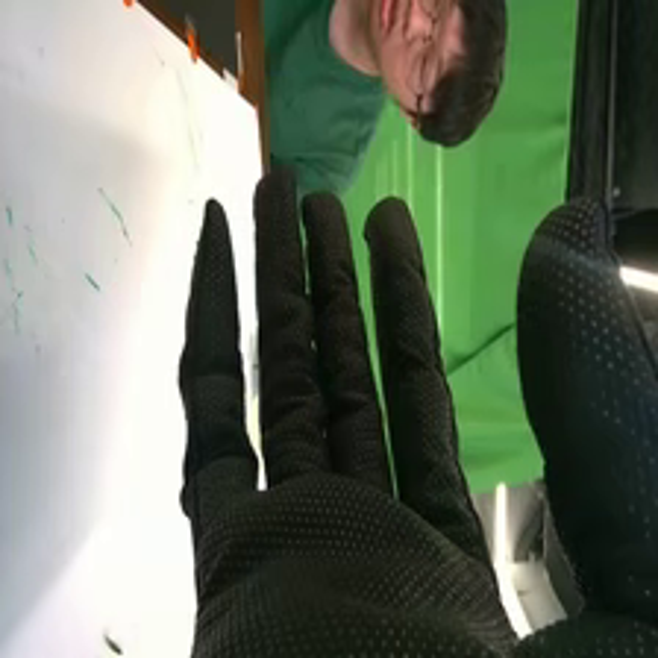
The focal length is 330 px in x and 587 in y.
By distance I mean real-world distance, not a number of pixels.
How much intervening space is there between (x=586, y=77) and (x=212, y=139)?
267.1 centimetres

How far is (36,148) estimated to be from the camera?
0.129 metres

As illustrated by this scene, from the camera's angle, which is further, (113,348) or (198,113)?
(198,113)

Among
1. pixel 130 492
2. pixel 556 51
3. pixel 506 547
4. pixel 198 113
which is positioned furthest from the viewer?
pixel 506 547

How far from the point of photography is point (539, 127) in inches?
51.44

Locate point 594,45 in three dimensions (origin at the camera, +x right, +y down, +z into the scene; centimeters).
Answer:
(168.4, -101.5, 211.1)

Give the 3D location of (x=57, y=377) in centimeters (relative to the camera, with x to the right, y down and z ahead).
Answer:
(-11.3, 1.2, 13.6)

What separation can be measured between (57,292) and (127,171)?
61 mm

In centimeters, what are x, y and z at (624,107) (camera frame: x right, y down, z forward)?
(183.5, -77.6, 207.0)

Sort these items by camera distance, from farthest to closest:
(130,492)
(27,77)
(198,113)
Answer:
(198,113) > (130,492) > (27,77)

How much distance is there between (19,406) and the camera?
0.120 metres

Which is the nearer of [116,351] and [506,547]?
[116,351]

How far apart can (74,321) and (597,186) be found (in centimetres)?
284.7

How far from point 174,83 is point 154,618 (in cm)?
19.8

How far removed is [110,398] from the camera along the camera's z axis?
16.5 cm

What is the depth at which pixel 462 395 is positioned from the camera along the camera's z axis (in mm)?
1423

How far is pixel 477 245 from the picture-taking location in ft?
4.427

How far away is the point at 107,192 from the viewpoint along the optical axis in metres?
0.167

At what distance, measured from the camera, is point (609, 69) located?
2103mm

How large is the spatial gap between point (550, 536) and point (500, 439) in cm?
193.7

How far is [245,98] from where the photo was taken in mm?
400

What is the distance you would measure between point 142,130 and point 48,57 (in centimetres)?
6.1
